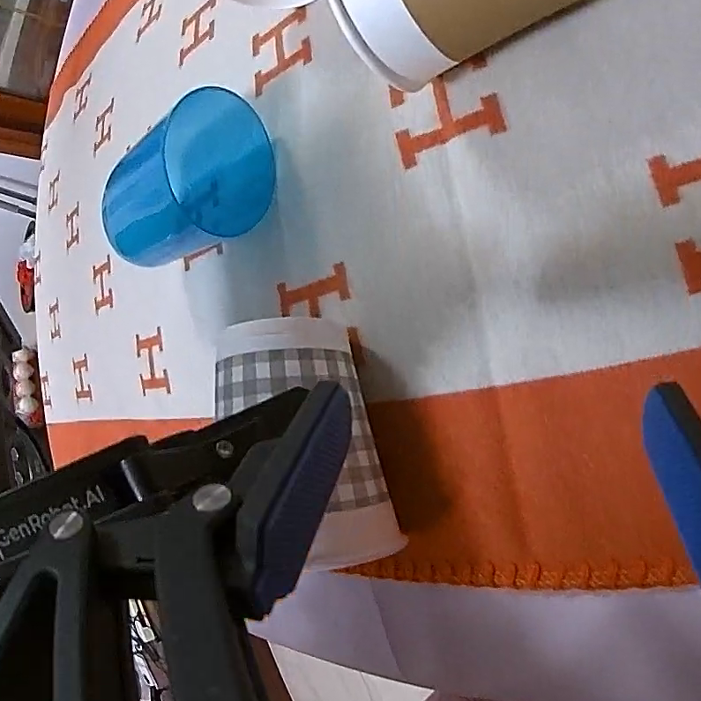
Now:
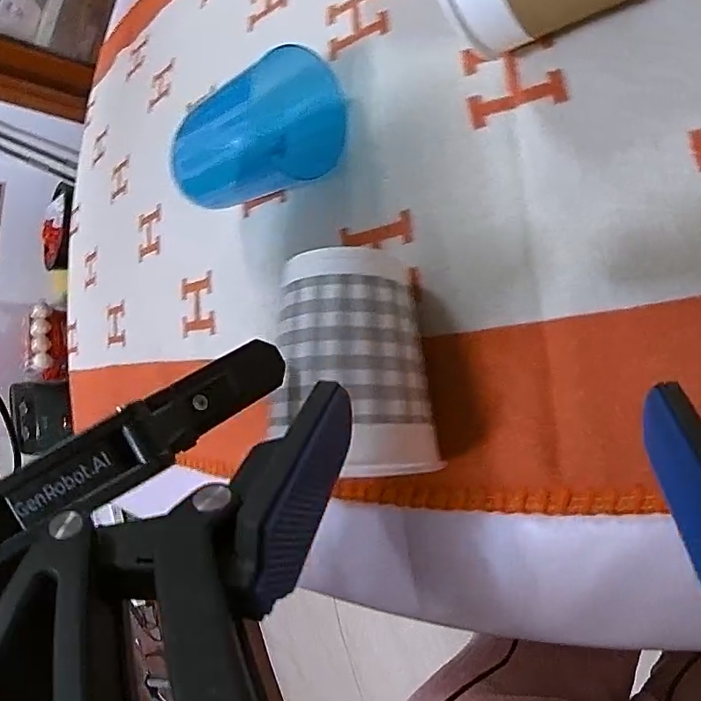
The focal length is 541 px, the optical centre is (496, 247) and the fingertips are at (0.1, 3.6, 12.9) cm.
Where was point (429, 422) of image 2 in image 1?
[386, 500]
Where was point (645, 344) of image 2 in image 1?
[610, 409]
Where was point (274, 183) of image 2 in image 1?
[208, 237]
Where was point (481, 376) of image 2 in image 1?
[434, 447]
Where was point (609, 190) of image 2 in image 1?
[559, 234]
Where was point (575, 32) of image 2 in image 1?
[510, 47]
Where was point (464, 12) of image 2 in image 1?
[369, 41]
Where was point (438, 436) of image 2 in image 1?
[396, 512]
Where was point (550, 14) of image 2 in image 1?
[477, 31]
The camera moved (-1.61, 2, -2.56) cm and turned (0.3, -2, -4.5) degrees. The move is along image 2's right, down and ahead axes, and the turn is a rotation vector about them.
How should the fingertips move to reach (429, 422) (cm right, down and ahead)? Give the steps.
In image 1: (386, 500)
Lens distortion: too large to triangulate
Estimated depth ≈ 19.7 cm
Right of the camera ≈ -2.5 cm
Down from the camera ≈ 6.7 cm
From the fingertips = (right, down, depth) - fingertips = (-2.5, 6.7, 19.7) - (0.1, 3.6, 12.9) = (-2.6, 3.1, 6.8) cm
Between the fingers? no
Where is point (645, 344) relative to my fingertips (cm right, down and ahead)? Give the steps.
In image 1: (610, 409)
Lens distortion: small
Without the rotation = (610, 409) rotated by (-0.3, 2, 4.5) degrees = (617, 423)
Shift in y = 423 - 344 = 79 px
Pixels from centre = 423 - 247 = 176 px
Depth = (focal length * move down - pixels from centre * move ahead) / shift = (541 * 2 - 176 * (-2.56)) / 79 = (1082 - (-450.56)) / 79 = 1532.56 / 79 = 19.4 cm
Right of the camera ≈ 5.5 cm
Down from the camera ≈ 3.6 cm
From the fingertips = (right, down, depth) - fingertips = (5.5, 3.6, 19.4) - (0.1, 3.6, 12.9) = (5.4, 0.0, 6.5) cm
Between the fingers? no
